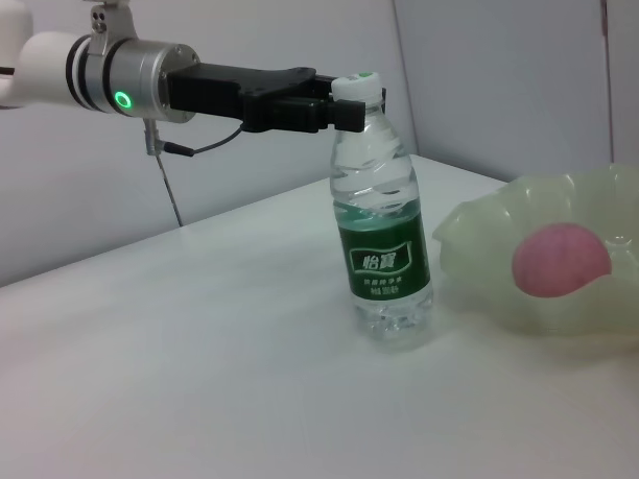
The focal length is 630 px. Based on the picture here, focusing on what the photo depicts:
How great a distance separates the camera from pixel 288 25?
82.9 cm

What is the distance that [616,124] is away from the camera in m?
0.55

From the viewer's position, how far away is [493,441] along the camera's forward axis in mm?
357

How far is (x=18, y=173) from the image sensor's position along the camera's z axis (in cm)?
76.1

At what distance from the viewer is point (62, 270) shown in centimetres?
78.3

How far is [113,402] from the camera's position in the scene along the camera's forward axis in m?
0.48

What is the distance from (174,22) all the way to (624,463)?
0.67m

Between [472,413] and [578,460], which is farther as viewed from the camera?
[472,413]

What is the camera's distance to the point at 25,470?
0.43 m

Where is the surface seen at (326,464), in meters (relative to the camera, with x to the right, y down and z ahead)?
(0.004, 0.131, 0.371)

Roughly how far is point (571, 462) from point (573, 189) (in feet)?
0.94

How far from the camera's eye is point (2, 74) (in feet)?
1.56

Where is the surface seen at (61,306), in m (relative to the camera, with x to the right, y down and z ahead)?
(-0.272, 0.070, 0.678)

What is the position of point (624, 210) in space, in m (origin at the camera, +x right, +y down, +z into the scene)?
(0.253, -0.024, 0.524)

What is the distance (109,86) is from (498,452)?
1.130ft

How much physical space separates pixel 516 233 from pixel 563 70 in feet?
0.55

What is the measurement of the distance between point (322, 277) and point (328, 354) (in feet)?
0.45

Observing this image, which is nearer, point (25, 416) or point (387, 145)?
point (387, 145)

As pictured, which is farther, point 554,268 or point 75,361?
point 75,361

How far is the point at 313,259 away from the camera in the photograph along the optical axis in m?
0.65

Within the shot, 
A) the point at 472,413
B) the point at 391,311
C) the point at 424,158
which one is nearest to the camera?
the point at 472,413

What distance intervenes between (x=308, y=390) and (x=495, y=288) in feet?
0.49

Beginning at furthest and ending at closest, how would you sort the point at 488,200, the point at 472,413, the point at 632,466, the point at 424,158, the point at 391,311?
the point at 424,158 > the point at 488,200 > the point at 391,311 > the point at 472,413 > the point at 632,466
